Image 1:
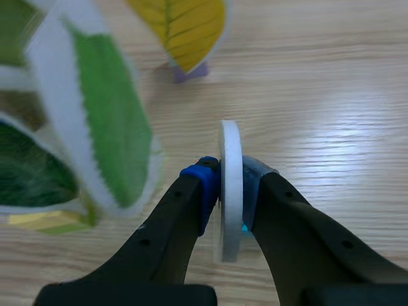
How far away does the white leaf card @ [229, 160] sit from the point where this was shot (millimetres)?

132 mm

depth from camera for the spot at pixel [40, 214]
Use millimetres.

135 mm

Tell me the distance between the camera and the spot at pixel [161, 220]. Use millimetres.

96 mm

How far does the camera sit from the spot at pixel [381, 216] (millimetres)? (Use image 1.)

159 mm

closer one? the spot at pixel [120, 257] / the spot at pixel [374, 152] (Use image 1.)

The spot at pixel [120, 257]

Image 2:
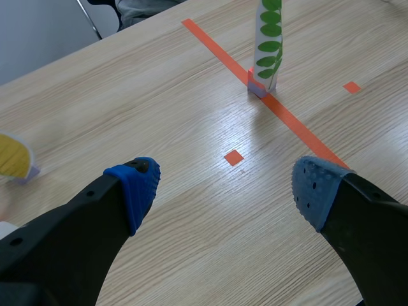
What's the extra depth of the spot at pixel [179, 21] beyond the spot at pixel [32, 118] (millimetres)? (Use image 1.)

36 mm

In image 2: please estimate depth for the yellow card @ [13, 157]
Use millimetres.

322 mm

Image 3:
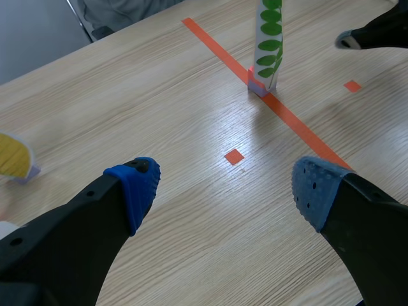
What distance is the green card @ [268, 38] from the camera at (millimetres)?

305 mm

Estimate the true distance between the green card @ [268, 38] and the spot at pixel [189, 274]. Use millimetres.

294 mm

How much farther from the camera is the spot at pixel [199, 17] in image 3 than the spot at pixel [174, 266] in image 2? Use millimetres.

228 mm

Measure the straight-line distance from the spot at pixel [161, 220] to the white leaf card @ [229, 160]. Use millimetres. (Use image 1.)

52 mm

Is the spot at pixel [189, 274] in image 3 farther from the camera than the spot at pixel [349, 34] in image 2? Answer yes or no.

No

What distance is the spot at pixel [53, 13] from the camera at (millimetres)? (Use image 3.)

765 mm

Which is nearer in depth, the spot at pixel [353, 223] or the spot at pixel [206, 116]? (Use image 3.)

The spot at pixel [353, 223]

